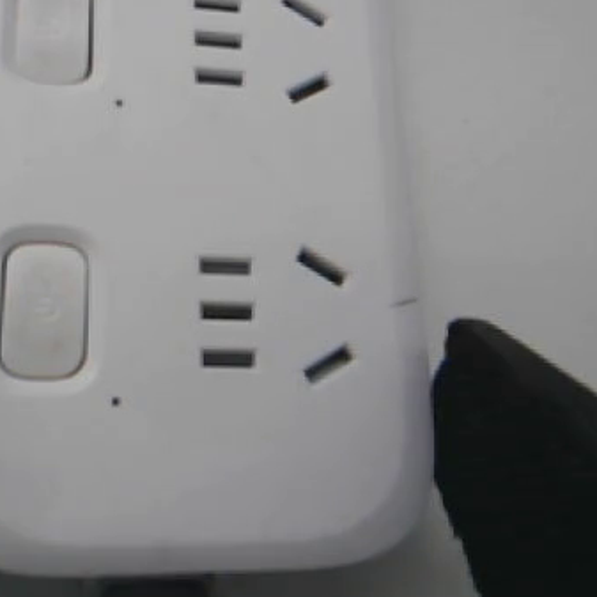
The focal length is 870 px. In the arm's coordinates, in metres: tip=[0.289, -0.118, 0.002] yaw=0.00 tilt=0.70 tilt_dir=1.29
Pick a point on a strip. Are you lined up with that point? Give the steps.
Strip: pixel (176, 156)
Going straight down, the gripper lands at: (184, 419)
Error right in the image ≈ -0.003 m
Error up in the image ≈ 0.035 m
Image right, in the arm's axes = (cos(yaw), sin(yaw)) = (cos(0.00), sin(0.00)) = (1.000, 0.000)
Image up, in the arm's axes = (-sin(yaw), cos(yaw)) = (0.000, 1.000)
Move = error right × image right + error up × image up = -0.003 × (1.000, 0.000) + 0.035 × (0.000, 1.000) = (-0.003, 0.035) m
Target = tip + move = (0.289, -0.118) + (-0.003, 0.035) = (0.286, -0.083) m
Length of the move = √((-0.003)² + 0.035²) = 0.035 m
Lined up (within 0.02 m)? 0.035 ≥ 0.02, so no
